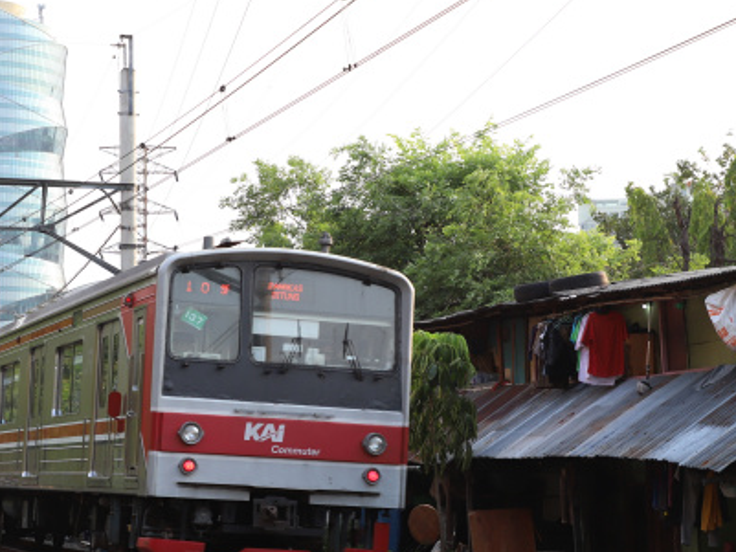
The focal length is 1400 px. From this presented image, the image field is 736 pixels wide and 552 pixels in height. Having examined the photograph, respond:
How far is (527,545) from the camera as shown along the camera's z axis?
16.4 metres

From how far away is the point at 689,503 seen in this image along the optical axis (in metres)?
14.0

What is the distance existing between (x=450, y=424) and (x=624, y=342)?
8.58 ft

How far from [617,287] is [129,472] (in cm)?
669

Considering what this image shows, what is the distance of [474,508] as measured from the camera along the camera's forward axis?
57.2 feet

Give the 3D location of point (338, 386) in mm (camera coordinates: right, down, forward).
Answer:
(-270, 1013, 12867)

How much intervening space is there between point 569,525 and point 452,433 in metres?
2.81

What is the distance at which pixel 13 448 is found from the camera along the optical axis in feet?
56.7

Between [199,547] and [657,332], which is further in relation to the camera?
[657,332]

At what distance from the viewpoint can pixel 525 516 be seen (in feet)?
54.1

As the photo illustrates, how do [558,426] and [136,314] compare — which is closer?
[136,314]

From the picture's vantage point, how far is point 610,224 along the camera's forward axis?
4785 centimetres

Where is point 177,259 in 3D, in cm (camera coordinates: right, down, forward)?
(-170, -15, 1241)

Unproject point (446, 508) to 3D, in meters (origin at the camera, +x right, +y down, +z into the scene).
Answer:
(0.91, 2.70, 16.18)

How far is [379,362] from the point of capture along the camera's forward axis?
13143 mm

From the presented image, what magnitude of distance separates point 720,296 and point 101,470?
258 inches

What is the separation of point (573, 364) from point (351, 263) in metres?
5.21

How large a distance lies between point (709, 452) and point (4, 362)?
9.83 metres

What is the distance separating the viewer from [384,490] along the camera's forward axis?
13.0 meters

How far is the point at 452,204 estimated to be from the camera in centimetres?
3317
